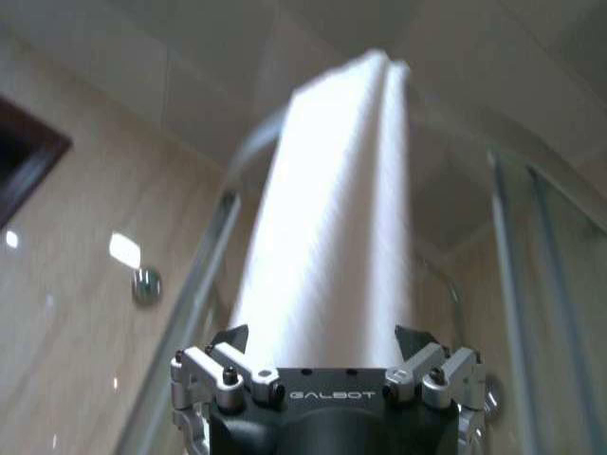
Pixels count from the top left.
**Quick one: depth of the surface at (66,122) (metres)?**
About 1.056 m

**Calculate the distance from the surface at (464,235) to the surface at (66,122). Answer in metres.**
About 1.478 m

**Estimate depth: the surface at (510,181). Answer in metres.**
About 0.480 m

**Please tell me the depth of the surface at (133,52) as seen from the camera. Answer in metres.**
About 1.047 m

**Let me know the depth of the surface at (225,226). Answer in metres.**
About 0.694 m

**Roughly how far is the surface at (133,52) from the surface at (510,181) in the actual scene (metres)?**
About 1.142 m

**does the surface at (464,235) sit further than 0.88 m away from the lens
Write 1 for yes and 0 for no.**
1

